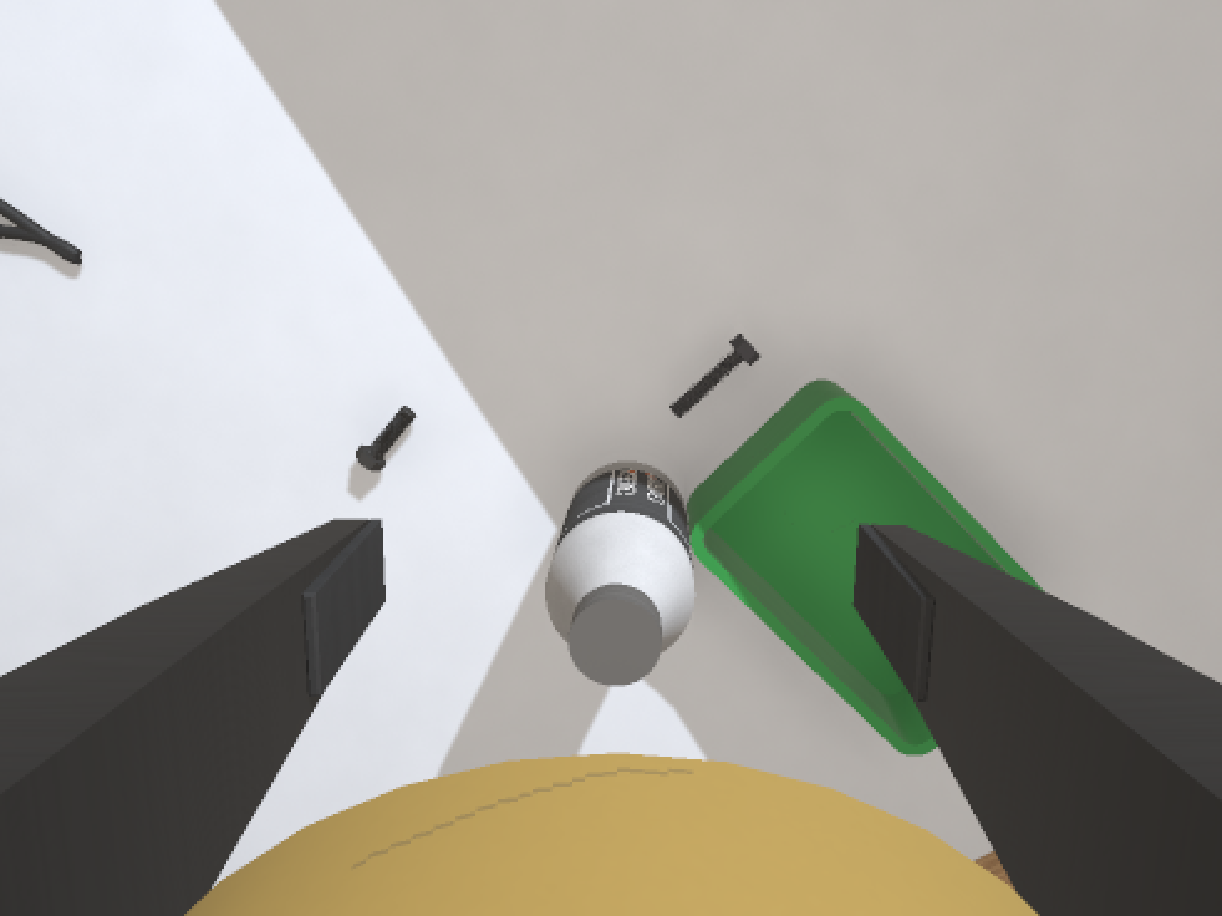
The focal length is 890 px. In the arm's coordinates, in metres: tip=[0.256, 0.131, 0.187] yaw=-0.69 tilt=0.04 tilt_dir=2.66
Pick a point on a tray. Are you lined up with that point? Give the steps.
Tray: pixel (815, 533)
Spot straight below the gripper: (641, 374)
Error right in the image ≈ 0.081 m
Error up in the image ≈ -0.073 m
Image right, in the arm's axes = (cos(yaw), sin(yaw)) = (cos(-0.69), sin(-0.69)) = (0.771, -0.637)
Image up, in the arm's axes = (-sin(yaw), cos(yaw)) = (0.637, 0.771)
Move = error right · image right + error up · image up = 0.081 · (0.771, -0.637) + (-0.073) · (0.637, 0.771) = (0.016, -0.108) m
Goal = tip + move = (0.256, 0.131) + (0.016, -0.108) = (0.272, 0.023) m
Length of the move = √(0.016² + (-0.108)²) = 0.109 m
Lined up (within 0.02 m)? 0.109 ≥ 0.02, so no
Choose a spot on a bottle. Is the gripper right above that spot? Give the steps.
Bottle: pixel (620, 573)
Spot straight below the gripper: (641, 374)
Error right in the image ≈ -0.005 m
Error up in the image ≈ -0.052 m
Image right, in the arm's axes = (cos(yaw), sin(yaw)) = (cos(-0.69), sin(-0.69)) = (0.771, -0.637)
Image up, in the arm's axes = (-sin(yaw), cos(yaw)) = (0.637, 0.771)
Move = error right · image right + error up · image up = -0.005 · (0.771, -0.637) + (-0.052) · (0.637, 0.771) = (-0.037, -0.037) m
Goal = tip + move = (0.256, 0.131) + (-0.037, -0.037) = (0.219, 0.094) m
Length of the move = √((-0.037)² + (-0.037)²) = 0.052 m
Lined up (within 0.02 m)? 0.052 ≥ 0.02, so no
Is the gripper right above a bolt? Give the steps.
Bolt: pixel (715, 374)
Spot straight below the gripper: (641, 374)
Error right in the image ≈ 0.033 m
Error up in the image ≈ 0.001 m
Image right, in the arm's axes = (cos(yaw), sin(yaw)) = (cos(-0.69), sin(-0.69)) = (0.771, -0.637)
Image up, in the arm's axes = (-sin(yaw), cos(yaw)) = (0.637, 0.771)
Move = error right · image right + error up · image up = 0.033 · (0.771, -0.637) + 0.001 · (0.637, 0.771) = (0.026, -0.020) m
Goal = tip + move = (0.256, 0.131) + (0.026, -0.020) = (0.282, 0.111) m
Length of the move = √(0.026² + (-0.020)²) = 0.033 m
Lined up (within 0.02 m)? 0.033 ≥ 0.02, so no
